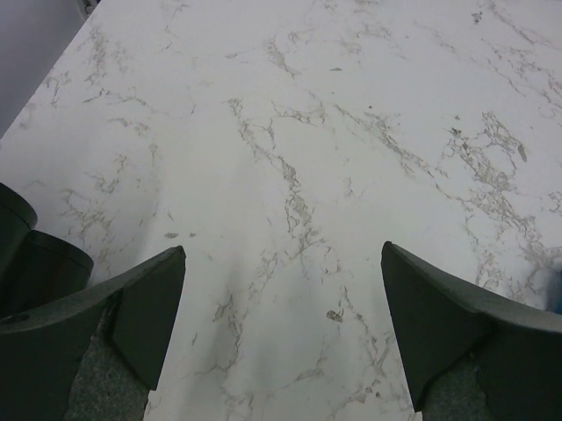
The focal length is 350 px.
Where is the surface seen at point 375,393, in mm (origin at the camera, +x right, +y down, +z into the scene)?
(51, 104, 194)

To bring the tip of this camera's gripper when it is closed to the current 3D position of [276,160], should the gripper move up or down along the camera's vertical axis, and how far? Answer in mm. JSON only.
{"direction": "up", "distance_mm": 60}

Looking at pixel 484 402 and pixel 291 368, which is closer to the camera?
pixel 484 402

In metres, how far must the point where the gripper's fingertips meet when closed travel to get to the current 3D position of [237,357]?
0.09

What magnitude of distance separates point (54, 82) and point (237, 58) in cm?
18.4

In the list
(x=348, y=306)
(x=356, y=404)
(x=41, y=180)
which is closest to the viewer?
(x=356, y=404)

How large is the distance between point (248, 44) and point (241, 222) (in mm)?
225

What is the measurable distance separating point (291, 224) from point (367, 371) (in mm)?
109

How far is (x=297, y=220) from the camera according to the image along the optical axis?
0.837 feet

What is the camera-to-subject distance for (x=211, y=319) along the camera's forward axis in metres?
0.22

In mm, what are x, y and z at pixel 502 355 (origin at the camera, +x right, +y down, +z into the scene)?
(43, 28, 67)

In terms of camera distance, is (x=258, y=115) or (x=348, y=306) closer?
(x=348, y=306)

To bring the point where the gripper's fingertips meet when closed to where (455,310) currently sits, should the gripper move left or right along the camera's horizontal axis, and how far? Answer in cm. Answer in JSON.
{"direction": "right", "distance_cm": 4.4}

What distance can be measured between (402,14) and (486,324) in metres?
0.44

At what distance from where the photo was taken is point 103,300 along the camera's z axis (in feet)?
0.28

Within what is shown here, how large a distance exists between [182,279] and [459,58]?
0.37 m

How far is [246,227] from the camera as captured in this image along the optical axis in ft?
0.82

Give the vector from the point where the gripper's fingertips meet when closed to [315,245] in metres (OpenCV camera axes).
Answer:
(0.023, 0.005, 0.095)

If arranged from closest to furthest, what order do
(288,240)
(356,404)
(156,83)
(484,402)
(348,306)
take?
(484,402), (356,404), (348,306), (288,240), (156,83)

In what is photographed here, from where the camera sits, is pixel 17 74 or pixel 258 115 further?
pixel 17 74

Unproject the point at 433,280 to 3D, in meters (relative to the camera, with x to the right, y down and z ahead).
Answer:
(0.043, 0.020, 0.101)

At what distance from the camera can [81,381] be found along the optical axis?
0.243 feet

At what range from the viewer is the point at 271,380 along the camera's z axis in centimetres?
19.8

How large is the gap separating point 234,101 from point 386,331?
0.24 meters

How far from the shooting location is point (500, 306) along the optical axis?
3.23 inches

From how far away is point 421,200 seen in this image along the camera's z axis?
0.870 feet

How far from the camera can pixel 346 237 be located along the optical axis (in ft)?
0.81
